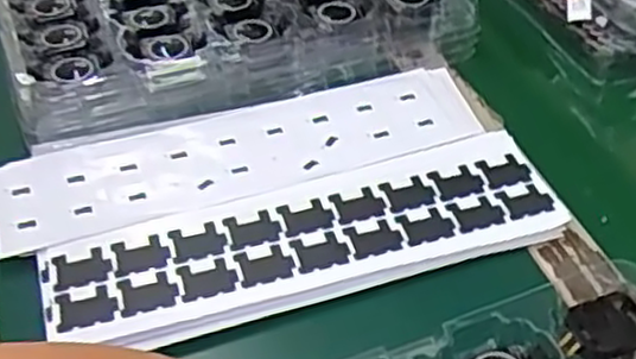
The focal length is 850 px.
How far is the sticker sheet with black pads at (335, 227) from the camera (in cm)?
49.6
